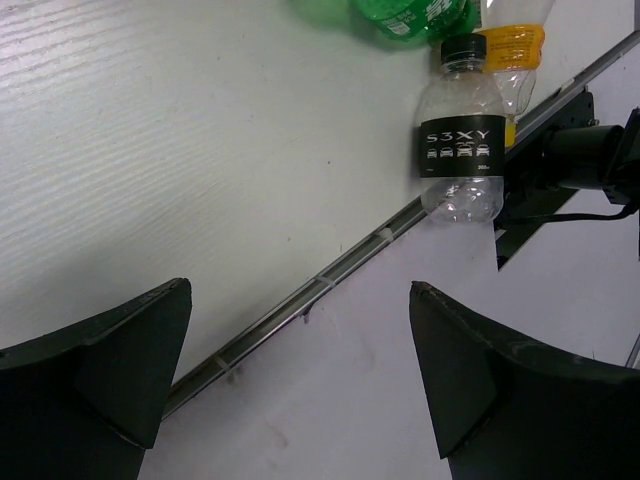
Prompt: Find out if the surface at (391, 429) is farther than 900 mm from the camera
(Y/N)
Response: N

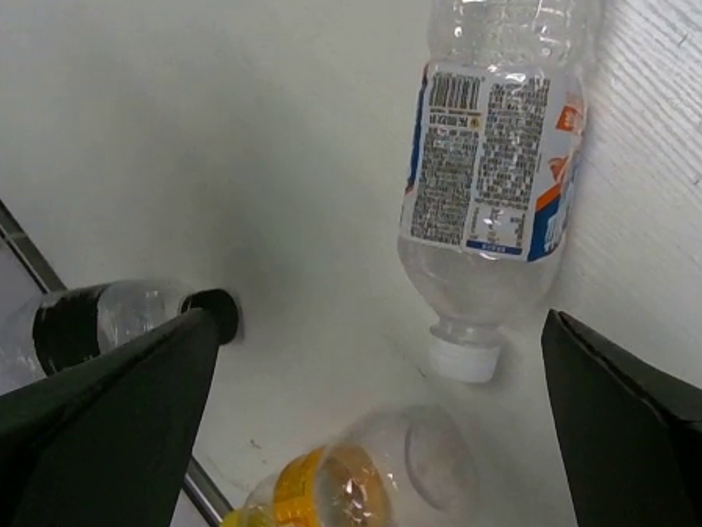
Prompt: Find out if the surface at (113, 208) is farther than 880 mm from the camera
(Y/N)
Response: N

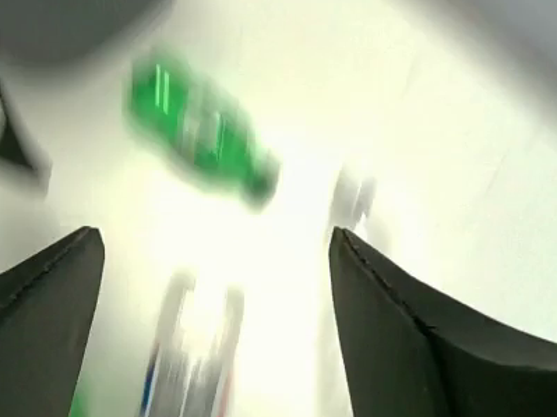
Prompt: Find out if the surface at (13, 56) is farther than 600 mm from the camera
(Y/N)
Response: N

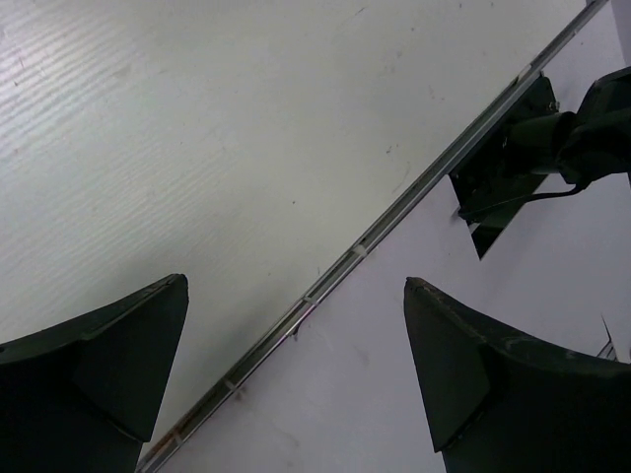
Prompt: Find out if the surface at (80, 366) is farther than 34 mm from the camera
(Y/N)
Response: Y

